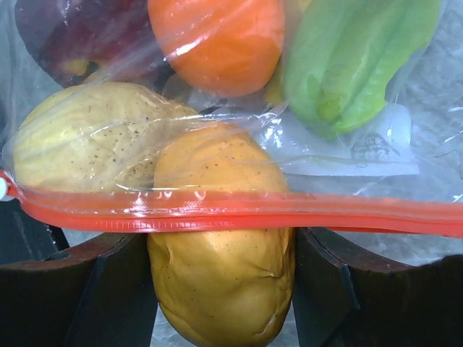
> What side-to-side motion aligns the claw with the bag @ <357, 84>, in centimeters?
Just about 6.2 cm right.
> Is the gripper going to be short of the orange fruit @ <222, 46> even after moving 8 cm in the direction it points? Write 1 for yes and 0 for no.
0
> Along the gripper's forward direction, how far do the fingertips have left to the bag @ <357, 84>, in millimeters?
Estimated 37 mm.
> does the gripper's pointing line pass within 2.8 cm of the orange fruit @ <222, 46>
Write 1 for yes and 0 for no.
0
